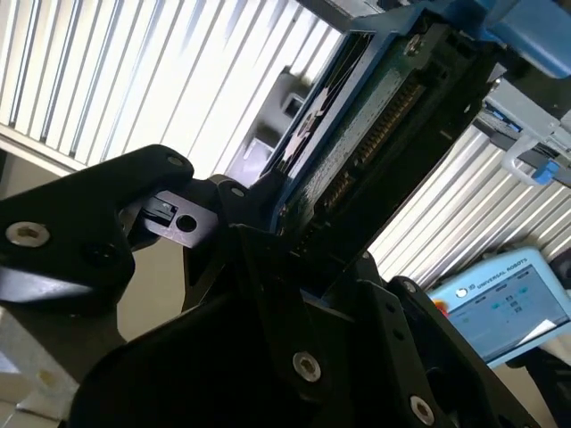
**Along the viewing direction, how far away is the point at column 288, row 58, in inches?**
16.6

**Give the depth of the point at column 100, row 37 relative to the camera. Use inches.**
16.4

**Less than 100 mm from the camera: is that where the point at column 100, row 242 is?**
yep

